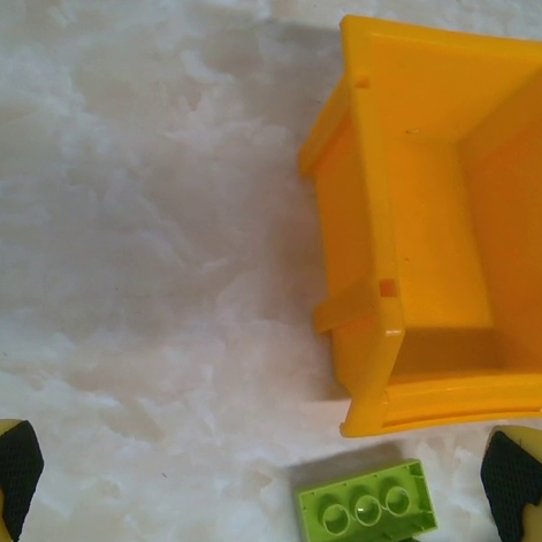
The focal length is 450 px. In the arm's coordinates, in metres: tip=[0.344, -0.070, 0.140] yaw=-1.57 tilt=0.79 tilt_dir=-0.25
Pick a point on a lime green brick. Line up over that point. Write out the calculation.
Lime green brick: pixel (367, 506)
Where the gripper would land: (191, 432)
Gap right in the picture ~ 0.082 m
Gap up in the picture ~ -0.033 m
Picture right, in the arm's axes = (cos(yaw), sin(yaw)) = (cos(-1.57), sin(-1.57)) = (0.001, -1.000)
Picture up, in the arm's axes = (-sin(yaw), cos(yaw)) = (1.000, 0.001)
Move = gap right * picture right + gap up * picture up = 0.082 * (0.001, -1.000) + (-0.033) * (1.000, 0.001) = (-0.033, -0.082) m
New position = tip + move = (0.344, -0.070) + (-0.033, -0.082) = (0.311, -0.152) m
Length of the move = sqrt((-0.033)**2 + (-0.082)**2) = 0.088 m
Lined up already (within 0.02 m)? 0.088 >= 0.02, so no
